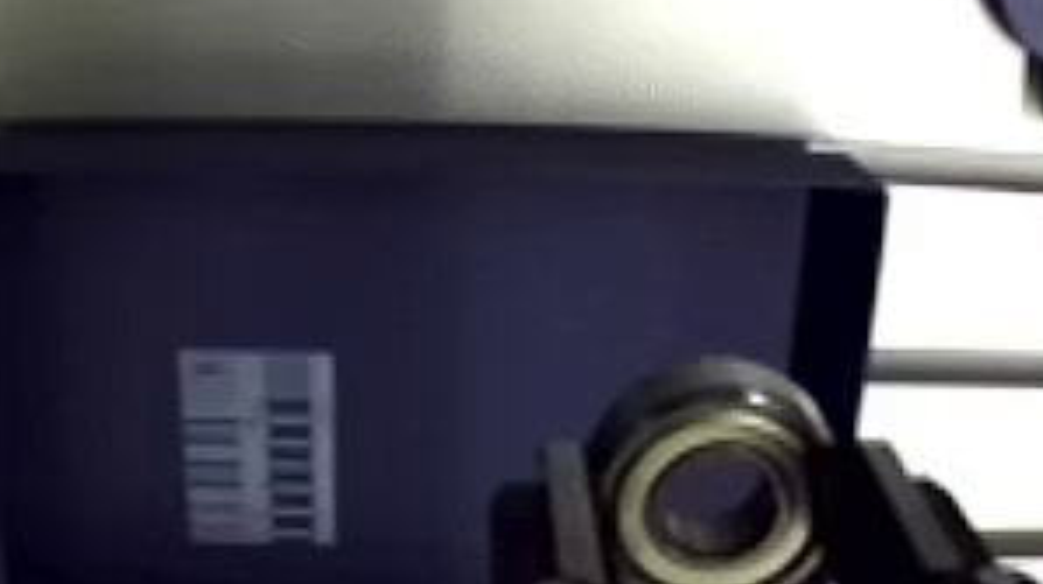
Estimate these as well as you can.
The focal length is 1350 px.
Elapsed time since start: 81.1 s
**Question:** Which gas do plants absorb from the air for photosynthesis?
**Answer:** Plants absorb carbon dioxide from the air for photosynthesis.

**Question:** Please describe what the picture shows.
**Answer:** The picture shows a round metal ring resembling a bearing between dark gripper jaws, in front of a dark blue container bearing a pale striped label, with pale bars against a bright background on the right.

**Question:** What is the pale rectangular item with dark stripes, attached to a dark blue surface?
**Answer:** It is a printed label that appears to bear a barcode.

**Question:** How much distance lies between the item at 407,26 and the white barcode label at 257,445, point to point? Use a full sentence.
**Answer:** As the crow flies, the item at 407,26 to the white barcode label at 257,445 is 4.1 inches.

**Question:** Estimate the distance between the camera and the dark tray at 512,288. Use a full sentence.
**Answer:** The distance from the camera to the dark tray at 512,288 is 11.8 inches.

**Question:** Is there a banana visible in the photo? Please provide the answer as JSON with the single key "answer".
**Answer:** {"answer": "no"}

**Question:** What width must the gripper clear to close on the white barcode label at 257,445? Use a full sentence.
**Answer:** Side to side, the width of the white barcode label at 257,445 is about 1.4 inches.

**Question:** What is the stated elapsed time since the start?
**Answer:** 81.1 seconds

